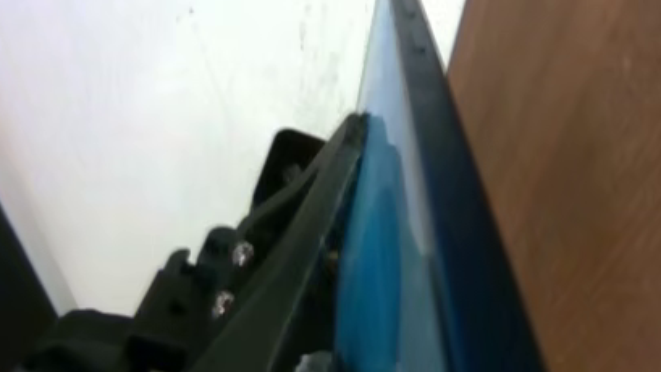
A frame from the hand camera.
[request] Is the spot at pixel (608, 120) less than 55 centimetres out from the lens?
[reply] Yes
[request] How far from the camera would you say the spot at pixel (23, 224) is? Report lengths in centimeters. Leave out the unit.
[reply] 44.8
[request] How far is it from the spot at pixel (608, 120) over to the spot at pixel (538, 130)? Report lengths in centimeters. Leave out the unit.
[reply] 6.8
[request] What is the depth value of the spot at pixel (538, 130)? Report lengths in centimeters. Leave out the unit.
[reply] 39.3
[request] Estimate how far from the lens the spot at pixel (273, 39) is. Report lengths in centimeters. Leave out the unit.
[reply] 40.9
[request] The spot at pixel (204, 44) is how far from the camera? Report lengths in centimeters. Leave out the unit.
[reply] 39.2
